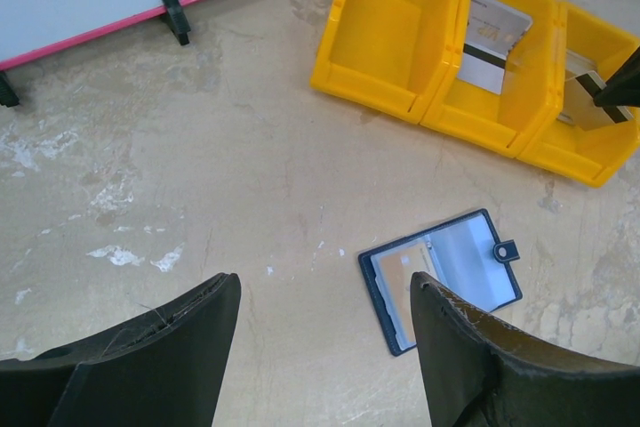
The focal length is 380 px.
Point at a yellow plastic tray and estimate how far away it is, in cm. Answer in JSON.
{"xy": [386, 46], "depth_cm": 43.4}
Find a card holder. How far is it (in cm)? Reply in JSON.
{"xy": [456, 249], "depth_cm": 40.0}
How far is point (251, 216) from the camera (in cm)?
35.6
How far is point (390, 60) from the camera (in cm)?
43.1
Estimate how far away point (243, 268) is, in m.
0.345
